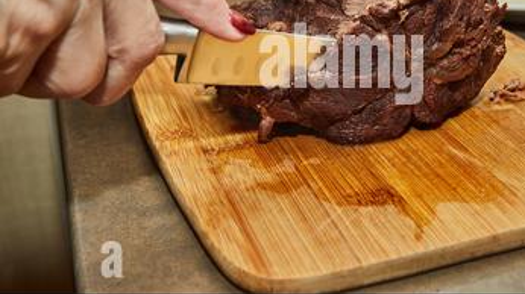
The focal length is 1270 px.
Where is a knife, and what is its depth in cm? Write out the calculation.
Location: (238, 56)
Edges: (163, 53), (331, 44)
Size in pixels = √((331 - 163)² + (53 - 44)²) = 168 px
Real size ≈ 9.4 cm
Depth = focal length · real size / size in pixels = 1270 · 9.4 / 168 = 71.1 cm
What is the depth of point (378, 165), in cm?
70.6
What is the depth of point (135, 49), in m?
0.646
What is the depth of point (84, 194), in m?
0.694
